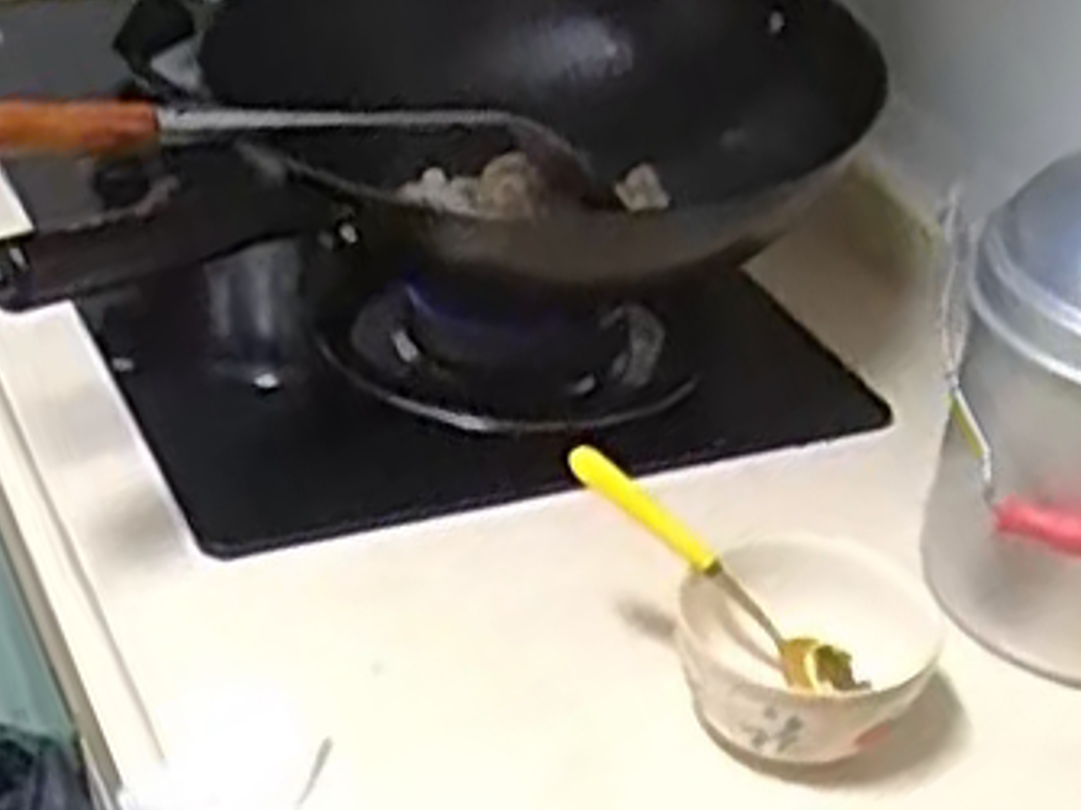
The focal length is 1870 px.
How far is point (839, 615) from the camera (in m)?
0.803
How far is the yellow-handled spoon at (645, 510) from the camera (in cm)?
85.3
